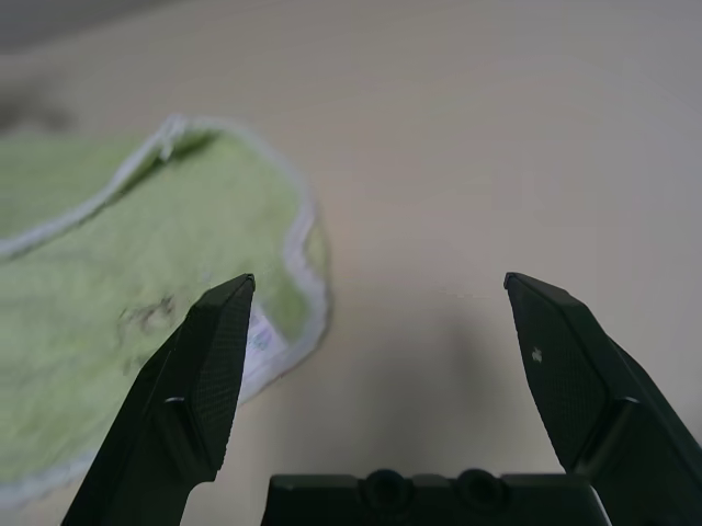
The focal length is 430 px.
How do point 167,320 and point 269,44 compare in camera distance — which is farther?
point 269,44

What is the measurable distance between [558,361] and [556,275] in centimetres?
14.4

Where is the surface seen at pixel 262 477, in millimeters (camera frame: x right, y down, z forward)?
(-35, 93, 185)

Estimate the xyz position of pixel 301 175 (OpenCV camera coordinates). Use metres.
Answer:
(-0.030, -0.060, 0.299)

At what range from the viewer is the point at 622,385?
0.08m

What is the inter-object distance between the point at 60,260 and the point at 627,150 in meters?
0.38

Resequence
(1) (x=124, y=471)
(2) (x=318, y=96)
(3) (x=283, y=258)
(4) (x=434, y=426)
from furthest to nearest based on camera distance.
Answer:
1. (2) (x=318, y=96)
2. (3) (x=283, y=258)
3. (4) (x=434, y=426)
4. (1) (x=124, y=471)

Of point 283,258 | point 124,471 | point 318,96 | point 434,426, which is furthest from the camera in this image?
point 318,96

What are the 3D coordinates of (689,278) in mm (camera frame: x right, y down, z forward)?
(168, 8, 209)

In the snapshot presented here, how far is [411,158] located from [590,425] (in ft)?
0.78

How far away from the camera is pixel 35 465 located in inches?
7.91

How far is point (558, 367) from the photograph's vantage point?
0.10m

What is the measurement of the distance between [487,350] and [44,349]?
243mm

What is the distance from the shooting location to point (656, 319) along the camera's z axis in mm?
199

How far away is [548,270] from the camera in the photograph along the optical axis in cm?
22.6

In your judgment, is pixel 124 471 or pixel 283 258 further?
pixel 283 258

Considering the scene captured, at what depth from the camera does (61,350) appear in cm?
24.2

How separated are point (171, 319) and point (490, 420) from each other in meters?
0.17

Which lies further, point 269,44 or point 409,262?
point 269,44

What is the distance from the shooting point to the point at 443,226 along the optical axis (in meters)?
0.26

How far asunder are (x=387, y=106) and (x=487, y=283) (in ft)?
0.56

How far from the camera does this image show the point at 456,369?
0.20m

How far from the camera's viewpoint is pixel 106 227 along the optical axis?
11.77 inches
